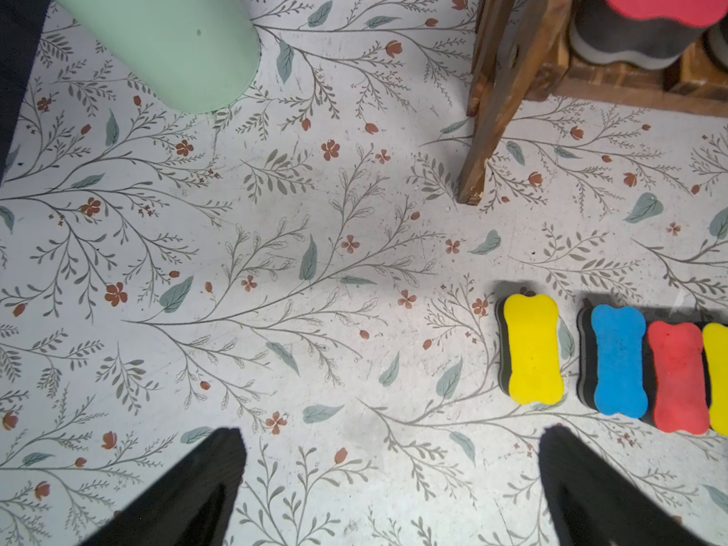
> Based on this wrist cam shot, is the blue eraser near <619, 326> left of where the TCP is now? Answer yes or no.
no
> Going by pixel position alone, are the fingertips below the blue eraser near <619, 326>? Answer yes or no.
yes
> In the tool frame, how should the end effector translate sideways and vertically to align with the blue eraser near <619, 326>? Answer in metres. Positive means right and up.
(0.165, -0.049)
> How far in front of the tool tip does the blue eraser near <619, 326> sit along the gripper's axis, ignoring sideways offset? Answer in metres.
0.118
